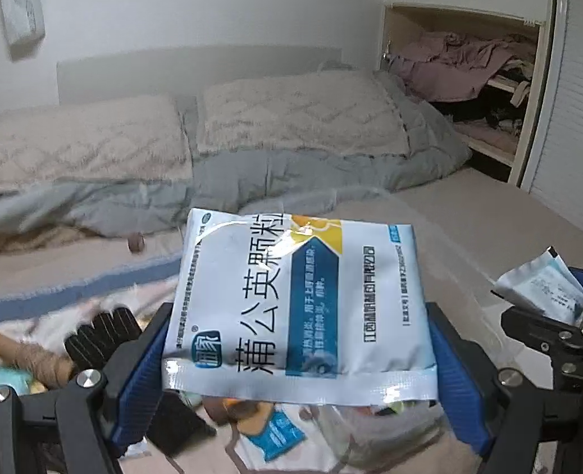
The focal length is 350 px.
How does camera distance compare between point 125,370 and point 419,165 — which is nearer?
point 125,370

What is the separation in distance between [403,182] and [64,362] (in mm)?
989

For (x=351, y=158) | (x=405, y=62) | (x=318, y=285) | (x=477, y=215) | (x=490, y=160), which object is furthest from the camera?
(x=405, y=62)

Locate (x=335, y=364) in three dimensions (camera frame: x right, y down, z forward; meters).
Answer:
(0.012, 0.036, 0.092)

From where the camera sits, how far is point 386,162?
3.372ft

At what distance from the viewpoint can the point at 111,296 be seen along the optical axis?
0.557 metres

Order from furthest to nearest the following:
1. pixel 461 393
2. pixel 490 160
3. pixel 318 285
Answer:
pixel 490 160 → pixel 318 285 → pixel 461 393

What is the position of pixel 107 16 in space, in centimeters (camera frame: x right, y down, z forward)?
(-63.0, -73.3, 86.8)

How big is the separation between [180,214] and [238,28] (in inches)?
30.68

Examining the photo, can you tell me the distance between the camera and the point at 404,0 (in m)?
1.188

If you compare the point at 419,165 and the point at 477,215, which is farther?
the point at 419,165

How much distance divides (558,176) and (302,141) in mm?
854

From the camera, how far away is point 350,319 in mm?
97

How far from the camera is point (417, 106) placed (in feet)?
3.703

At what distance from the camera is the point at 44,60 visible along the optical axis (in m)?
0.833

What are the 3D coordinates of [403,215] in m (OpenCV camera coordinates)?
(0.304, -0.055, 0.901)

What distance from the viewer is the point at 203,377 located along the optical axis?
0.291 feet

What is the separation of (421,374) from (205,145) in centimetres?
89.9

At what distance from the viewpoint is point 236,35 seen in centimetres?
112.5

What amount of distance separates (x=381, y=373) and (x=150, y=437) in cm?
40.9

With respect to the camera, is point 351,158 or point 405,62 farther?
point 405,62

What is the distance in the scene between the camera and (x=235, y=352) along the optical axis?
9.1cm

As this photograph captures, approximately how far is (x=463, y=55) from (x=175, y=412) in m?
1.463
